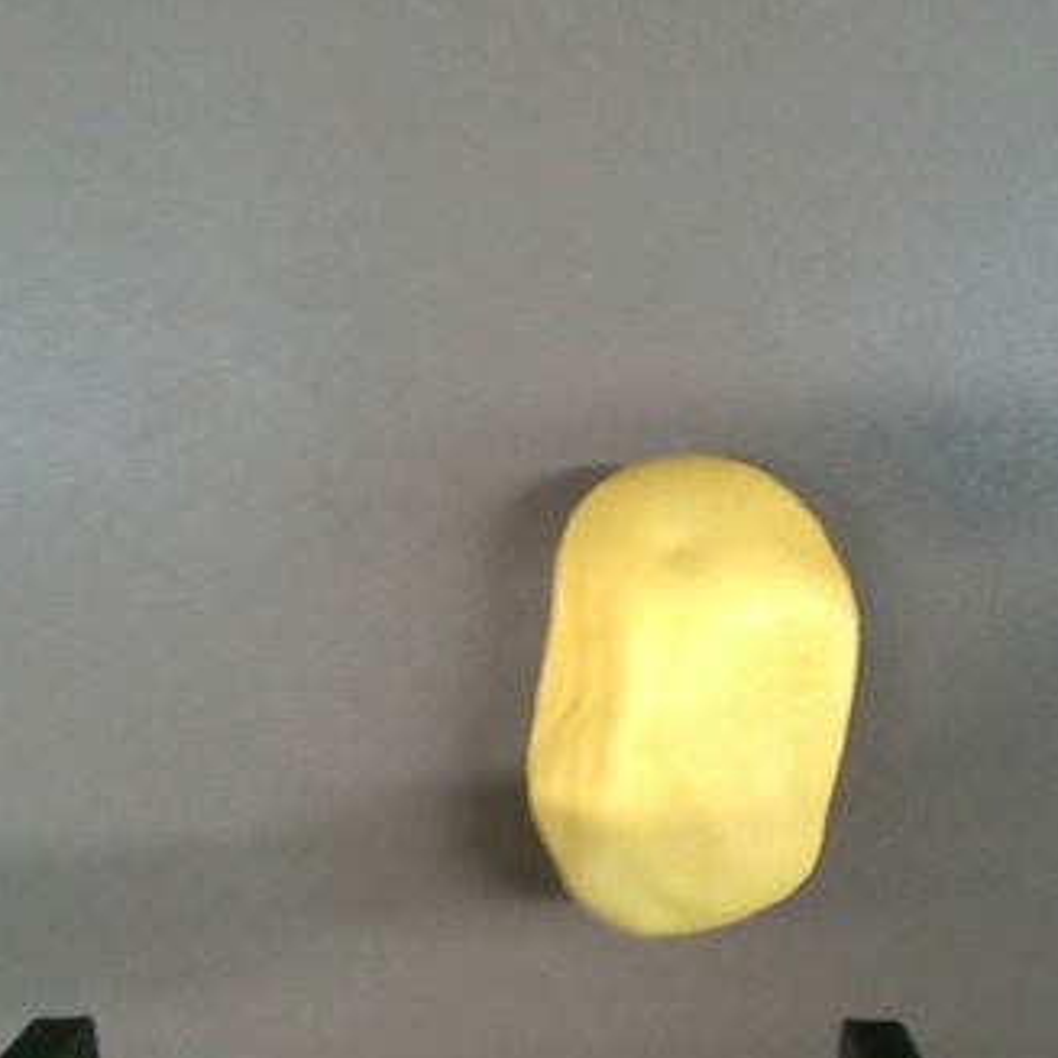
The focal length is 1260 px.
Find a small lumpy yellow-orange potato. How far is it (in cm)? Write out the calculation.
Position in the image: (694, 694)
Opposite edges: (660, 933), (729, 459)
Apparent size = √((729 - 660)² + (933 - 459)²) = 479 px
Actual size ≈ 8.9 cm
Distance from the camera = focal length × actual size / apparent size = 1260 × 8.9 / 479 = 23.4 cm
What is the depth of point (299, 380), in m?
0.259
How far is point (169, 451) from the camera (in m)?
0.259
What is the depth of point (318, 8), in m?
0.249
